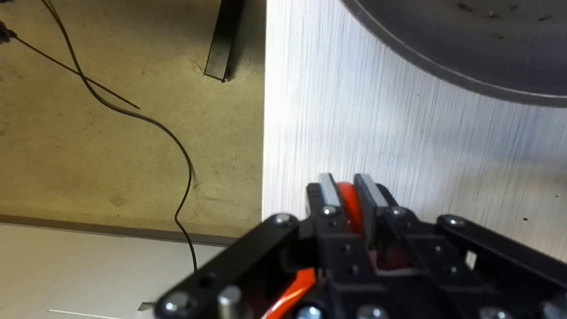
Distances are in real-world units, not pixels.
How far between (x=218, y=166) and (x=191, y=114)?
23.7 cm

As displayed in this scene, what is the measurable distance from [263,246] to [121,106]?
55.17 inches

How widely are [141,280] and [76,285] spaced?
17.8 cm

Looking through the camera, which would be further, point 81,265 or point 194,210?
point 194,210

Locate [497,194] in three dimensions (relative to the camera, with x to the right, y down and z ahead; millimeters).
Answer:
(161, 26, 245)

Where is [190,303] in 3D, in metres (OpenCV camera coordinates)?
(-0.023, 0.036, 0.081)

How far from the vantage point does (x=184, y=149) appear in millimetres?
1349

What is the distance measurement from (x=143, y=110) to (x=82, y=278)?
65.6 centimetres

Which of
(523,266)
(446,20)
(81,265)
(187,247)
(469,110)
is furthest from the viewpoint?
(187,247)

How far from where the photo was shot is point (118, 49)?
1.274 m

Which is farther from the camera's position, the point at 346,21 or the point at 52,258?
the point at 52,258

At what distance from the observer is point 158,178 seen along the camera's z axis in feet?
4.566

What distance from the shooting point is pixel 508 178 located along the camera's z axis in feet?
0.788

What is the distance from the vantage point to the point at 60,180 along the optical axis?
1.445 metres

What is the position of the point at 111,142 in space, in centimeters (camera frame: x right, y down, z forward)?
(-72.2, -7.1, 136.8)

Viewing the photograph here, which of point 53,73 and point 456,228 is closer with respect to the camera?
point 456,228

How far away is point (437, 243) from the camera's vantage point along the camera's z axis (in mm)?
101

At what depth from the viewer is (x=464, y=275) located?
0.088 metres

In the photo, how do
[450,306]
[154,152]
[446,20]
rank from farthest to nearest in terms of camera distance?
[154,152], [446,20], [450,306]

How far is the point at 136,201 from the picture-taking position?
1.435 metres

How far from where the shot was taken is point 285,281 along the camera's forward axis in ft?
0.395

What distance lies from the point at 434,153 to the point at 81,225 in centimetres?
158.0

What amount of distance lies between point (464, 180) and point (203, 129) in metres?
1.175
